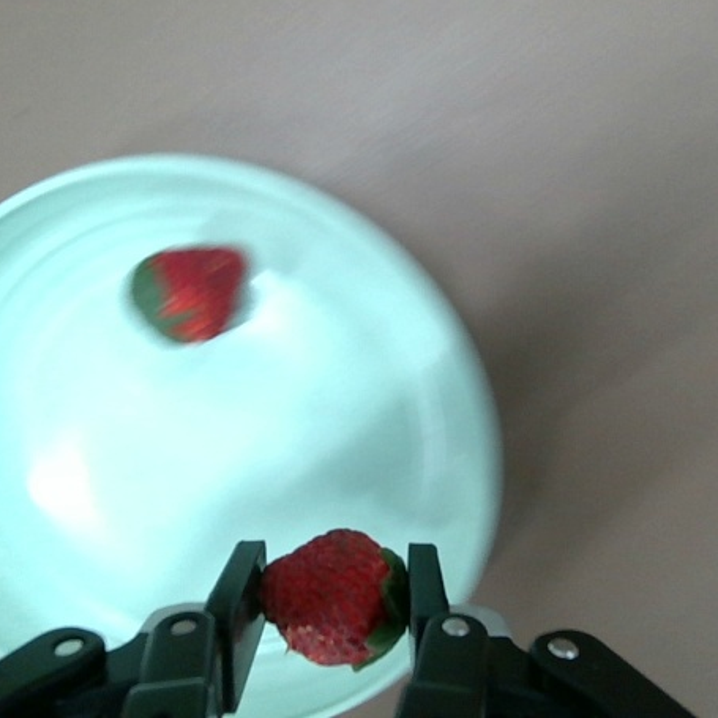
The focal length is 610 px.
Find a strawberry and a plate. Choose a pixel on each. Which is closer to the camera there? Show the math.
Strawberry: at (332, 594), depth ≈ 13.9 cm
Plate: at (38, 482), depth ≈ 21.6 cm
Depths: 13.9 < 21.6
Closer to the camera: strawberry
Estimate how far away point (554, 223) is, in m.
0.20
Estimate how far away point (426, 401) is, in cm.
19.6
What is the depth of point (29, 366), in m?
0.21
